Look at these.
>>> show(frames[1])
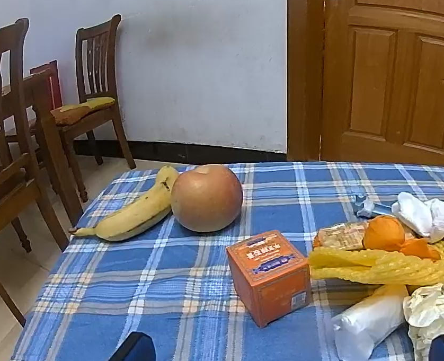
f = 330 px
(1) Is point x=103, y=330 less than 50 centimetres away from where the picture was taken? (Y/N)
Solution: Y
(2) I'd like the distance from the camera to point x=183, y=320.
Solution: 23.1 centimetres
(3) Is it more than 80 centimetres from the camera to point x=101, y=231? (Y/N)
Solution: N
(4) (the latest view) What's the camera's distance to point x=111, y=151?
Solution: 213.6 centimetres
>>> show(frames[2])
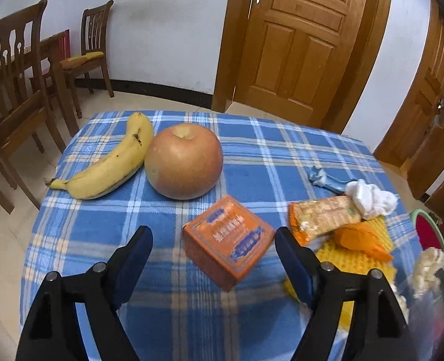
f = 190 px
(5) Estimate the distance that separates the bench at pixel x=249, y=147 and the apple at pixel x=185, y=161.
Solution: 12.8 centimetres
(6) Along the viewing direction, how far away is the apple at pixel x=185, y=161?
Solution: 13.8 centimetres
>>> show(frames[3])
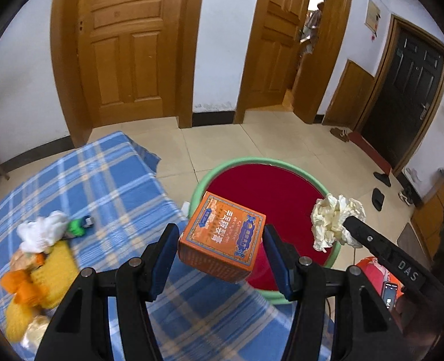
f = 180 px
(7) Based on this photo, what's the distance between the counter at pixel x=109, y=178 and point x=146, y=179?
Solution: 6.2 centimetres
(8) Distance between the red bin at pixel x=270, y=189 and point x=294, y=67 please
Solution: 215.5 centimetres
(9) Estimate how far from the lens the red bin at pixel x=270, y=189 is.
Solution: 36.2 centimetres
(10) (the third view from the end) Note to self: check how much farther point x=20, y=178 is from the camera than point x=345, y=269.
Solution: 78.5 centimetres
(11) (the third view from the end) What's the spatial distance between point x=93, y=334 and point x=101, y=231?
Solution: 12.2 centimetres
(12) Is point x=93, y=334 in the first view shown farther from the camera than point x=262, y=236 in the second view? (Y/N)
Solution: Y
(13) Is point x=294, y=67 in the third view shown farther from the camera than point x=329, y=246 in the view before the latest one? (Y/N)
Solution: Y
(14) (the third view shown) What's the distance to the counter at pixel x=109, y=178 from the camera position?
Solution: 22.9 centimetres
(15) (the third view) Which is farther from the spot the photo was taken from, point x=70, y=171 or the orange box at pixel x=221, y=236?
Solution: point x=70, y=171
